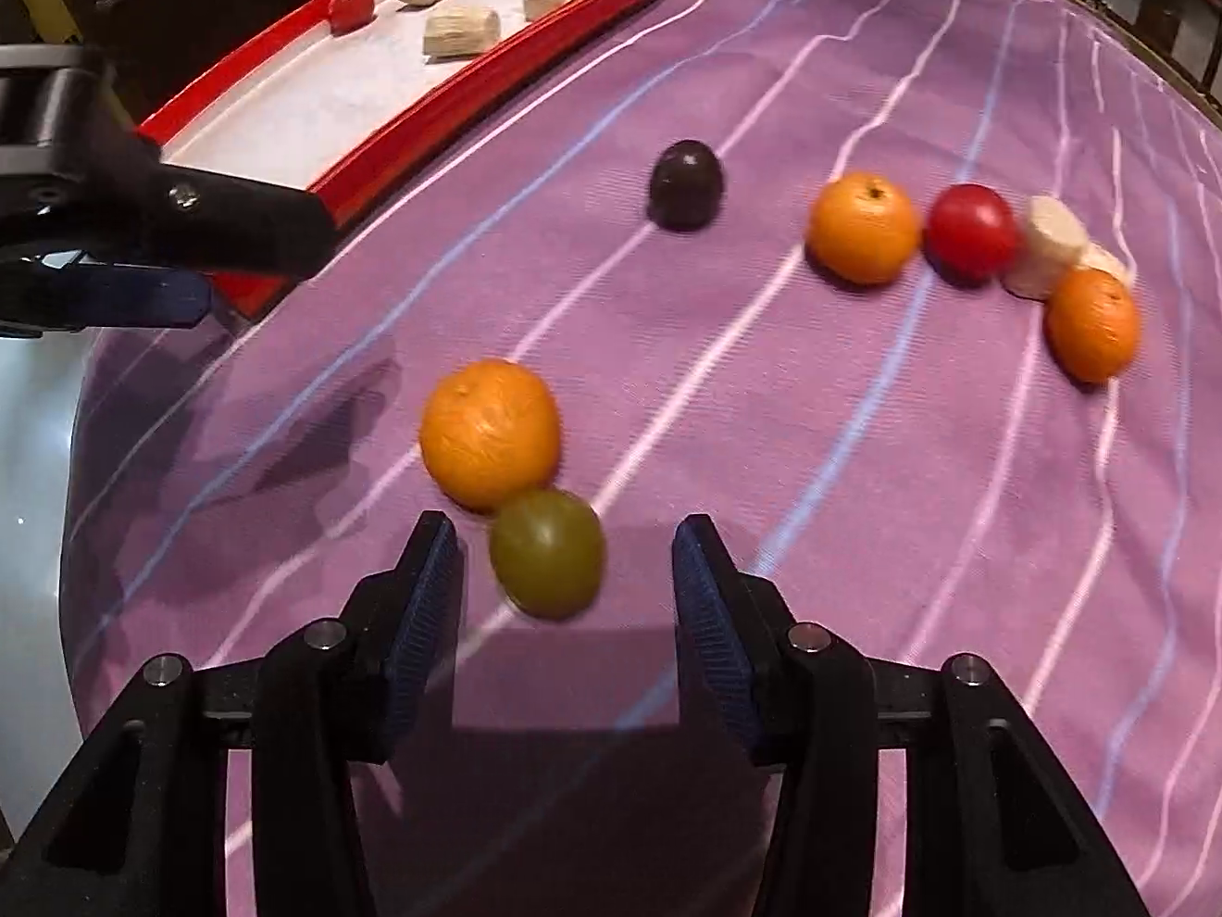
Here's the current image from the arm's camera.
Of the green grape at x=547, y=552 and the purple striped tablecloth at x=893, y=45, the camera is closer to the green grape.
